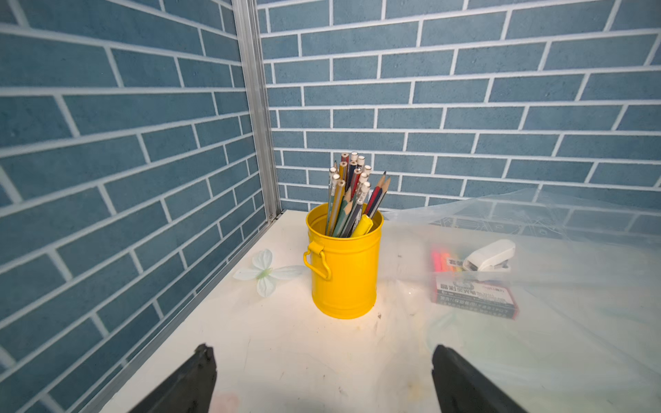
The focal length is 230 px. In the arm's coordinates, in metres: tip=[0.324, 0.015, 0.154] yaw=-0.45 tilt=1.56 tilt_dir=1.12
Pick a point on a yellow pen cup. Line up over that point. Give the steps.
Yellow pen cup: pixel (343, 264)
Spot straight below the gripper: below the image
Error right in the image ≈ 0.020 m
Error up in the image ≈ 0.138 m
Image right, in the arm's axes = (cos(yaw), sin(yaw)) = (cos(-0.45), sin(-0.45)) = (0.900, -0.435)
Image up, in the arm's axes = (-sin(yaw), cos(yaw)) = (0.435, 0.900)
Move = error right × image right + error up × image up = 0.020 × (0.900, -0.435) + 0.138 × (0.435, 0.900) = (0.078, 0.116) m
New position = tip + move = (0.324, 0.015) + (0.078, 0.116) = (0.402, 0.131) m
Length of the move = √(0.078² + 0.116²) = 0.140 m
Lined up to begin with (within 0.02 m)? 0.140 ≥ 0.02, so no
